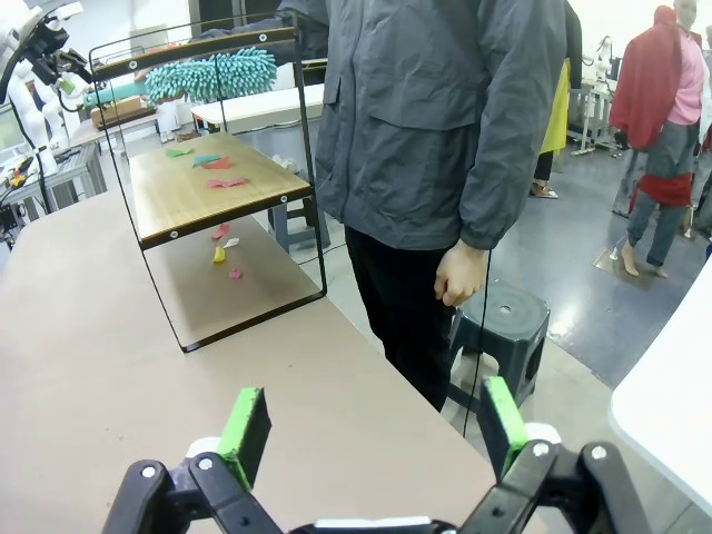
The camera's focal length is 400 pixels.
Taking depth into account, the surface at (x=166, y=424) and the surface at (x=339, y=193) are 507 mm apart.
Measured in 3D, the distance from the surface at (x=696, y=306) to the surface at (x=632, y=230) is 1706 mm.
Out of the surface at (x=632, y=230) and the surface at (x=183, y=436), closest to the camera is the surface at (x=183, y=436).
